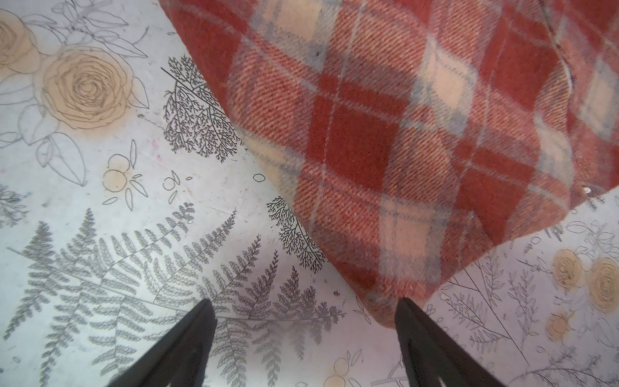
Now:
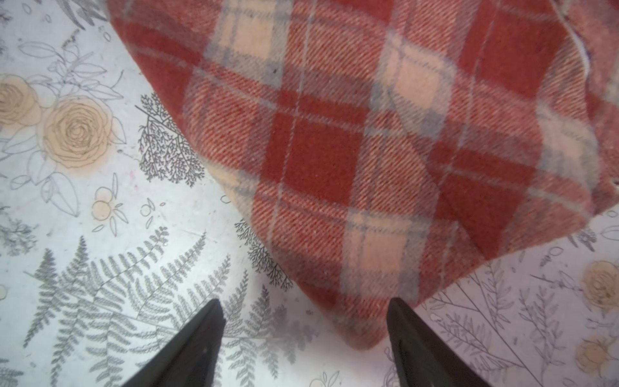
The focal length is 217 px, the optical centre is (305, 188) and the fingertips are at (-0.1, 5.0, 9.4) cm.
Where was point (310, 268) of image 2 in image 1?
[352, 249]
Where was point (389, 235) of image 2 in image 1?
[416, 222]
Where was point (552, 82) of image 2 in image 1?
[545, 98]
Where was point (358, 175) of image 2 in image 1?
[391, 164]
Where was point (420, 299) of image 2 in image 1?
[442, 281]
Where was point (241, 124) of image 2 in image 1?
[287, 102]
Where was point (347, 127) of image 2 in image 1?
[384, 117]
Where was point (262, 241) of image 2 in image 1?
[303, 221]
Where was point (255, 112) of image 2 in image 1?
[298, 92]
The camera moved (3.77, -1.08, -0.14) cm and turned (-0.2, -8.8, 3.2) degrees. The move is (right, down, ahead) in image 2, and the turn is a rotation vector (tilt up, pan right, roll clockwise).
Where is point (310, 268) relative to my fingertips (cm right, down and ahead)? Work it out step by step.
Match in image 1: (352, 249)
Lens distortion: small
With the camera's turn undone = (352, 249) rotated by (0.2, 8.8, -3.2) degrees = (392, 247)
Parallax in x = 392 - 310 = 82 px
Pixels from centre = 392 - 305 = 87 px
Depth = (focal length * move right - pixels from centre * move ahead) / parallax = (217 * 3.77 - 87 * (-0.14)) / 82 = (818.09 - (-12.18)) / 82 = 830.27 / 82 = 10.1 cm
Right of the camera: about 0.2 cm
Down from the camera: about 3.5 cm
Offset = (right, down, depth) - fingertips = (0.2, 3.5, 10.1) - (-0.1, 5.0, 9.4) = (0.3, -1.5, 0.7) cm
Between the fingers? maybe
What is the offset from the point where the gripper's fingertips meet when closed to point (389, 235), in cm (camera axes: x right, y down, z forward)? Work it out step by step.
Match in image 1: (416, 222)
Lens distortion: small
With the camera's turn undone = (416, 222) rotated by (0.2, 8.8, -3.2) degrees = (464, 217)
Parallax in x = 464 - 389 = 75 px
Pixels from centre = 464 - 305 = 159 px
Depth = (focal length * move right - pixels from centre * move ahead) / parallax = (217 * 3.77 - 159 * (-0.14)) / 75 = (818.09 - (-22.26)) / 75 = 840.35 / 75 = 11.2 cm
Right of the camera = (x - centre x) * depth / focal length = (389 - 305) * 11.2 / 217 = 4.3 cm
Down from the camera = (y - centre y) * depth / focal length = (235 - 188) * 11.2 / 217 = 2.4 cm
Offset = (right, down, depth) - fingertips = (4.3, 2.4, 11.2) - (-0.1, 5.0, 9.4) = (4.4, -2.6, 1.8) cm
Between the fingers? no
